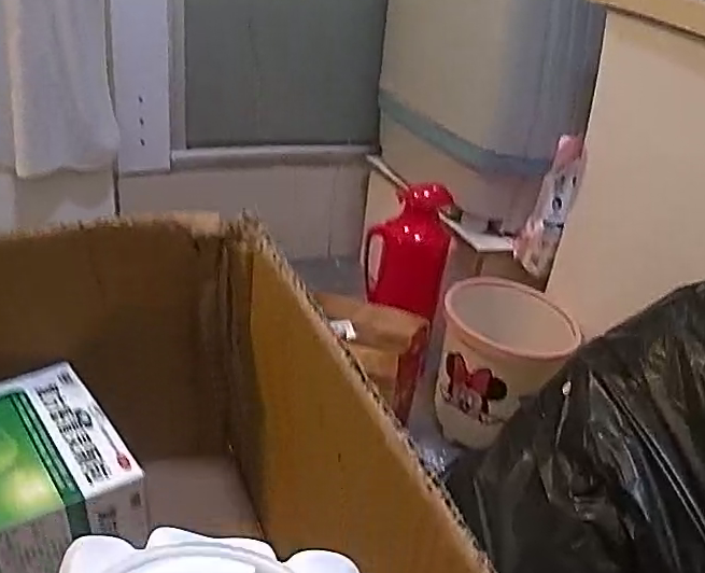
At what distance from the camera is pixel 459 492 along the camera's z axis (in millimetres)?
929

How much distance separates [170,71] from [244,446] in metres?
1.180

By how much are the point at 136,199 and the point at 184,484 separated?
3.922ft

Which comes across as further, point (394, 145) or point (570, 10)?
point (394, 145)

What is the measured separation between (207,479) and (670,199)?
2.616 ft

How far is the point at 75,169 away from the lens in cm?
129.3

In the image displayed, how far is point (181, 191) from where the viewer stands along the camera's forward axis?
146.4 centimetres

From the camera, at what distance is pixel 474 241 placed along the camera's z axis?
1.199m

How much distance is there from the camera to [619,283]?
0.995 metres

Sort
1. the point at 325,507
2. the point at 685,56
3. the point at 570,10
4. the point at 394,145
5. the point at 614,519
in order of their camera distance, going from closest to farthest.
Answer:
the point at 325,507 < the point at 614,519 < the point at 685,56 < the point at 570,10 < the point at 394,145

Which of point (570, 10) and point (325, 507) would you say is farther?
point (570, 10)

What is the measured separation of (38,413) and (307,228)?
4.498 feet

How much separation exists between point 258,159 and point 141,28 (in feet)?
1.322

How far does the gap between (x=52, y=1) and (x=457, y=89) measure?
756 mm

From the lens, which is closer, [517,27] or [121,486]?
[121,486]

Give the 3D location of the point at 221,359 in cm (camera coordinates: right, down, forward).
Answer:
(-6.6, 3.6, 33.0)

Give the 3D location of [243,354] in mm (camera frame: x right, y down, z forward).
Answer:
(-52, 33, 318)

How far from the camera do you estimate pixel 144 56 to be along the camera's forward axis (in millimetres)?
1288

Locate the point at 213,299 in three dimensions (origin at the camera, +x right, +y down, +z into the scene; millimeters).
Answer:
(-66, 6, 315)

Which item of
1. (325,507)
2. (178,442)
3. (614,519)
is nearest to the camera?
(325,507)

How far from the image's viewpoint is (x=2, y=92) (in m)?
1.139

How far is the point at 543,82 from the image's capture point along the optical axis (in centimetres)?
106.7

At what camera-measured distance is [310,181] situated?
1.567 meters
